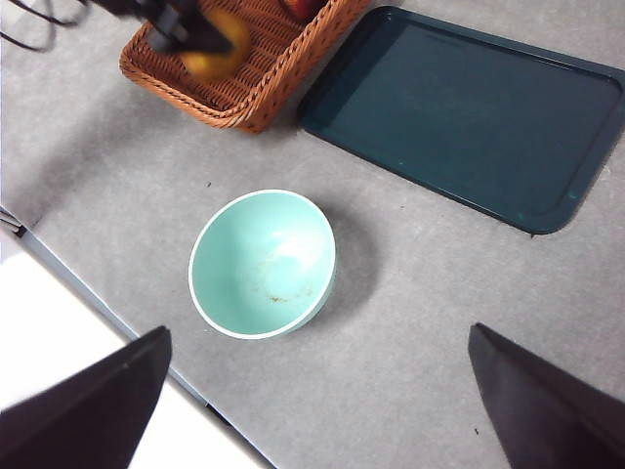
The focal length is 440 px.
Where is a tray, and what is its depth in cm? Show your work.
Location: (469, 116)
Edge pixels: (340, 48), (604, 164)
Size in the image = √((604 - 340)² + (164 - 48)²) = 288 px
Actual size ≈ 27.1 cm
Depth = focal length × actual size / size in the image = 440 × 27.1 / 288 = 41.4 cm
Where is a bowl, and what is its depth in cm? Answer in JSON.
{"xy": [261, 264], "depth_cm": 39.7}
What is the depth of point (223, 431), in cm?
35.0
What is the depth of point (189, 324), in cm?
39.6
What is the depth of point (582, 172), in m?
0.34
